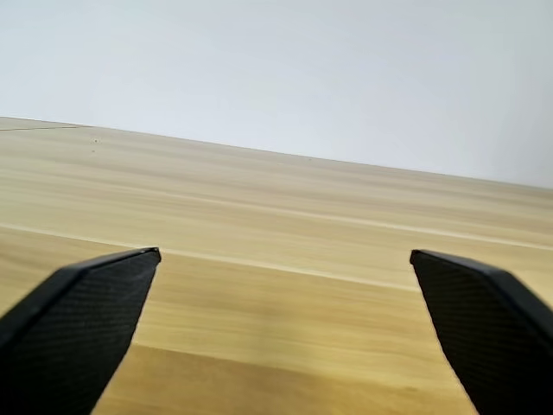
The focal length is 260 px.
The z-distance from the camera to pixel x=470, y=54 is 19.8 in.
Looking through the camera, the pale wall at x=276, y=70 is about 20.4 in away.
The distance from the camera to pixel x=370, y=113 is 21.7 in.
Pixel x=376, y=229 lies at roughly 12.1 in from the camera.
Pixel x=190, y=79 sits 20.8 in from the camera.
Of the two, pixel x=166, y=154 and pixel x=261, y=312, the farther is pixel x=166, y=154.
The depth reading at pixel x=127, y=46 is 20.0 in.
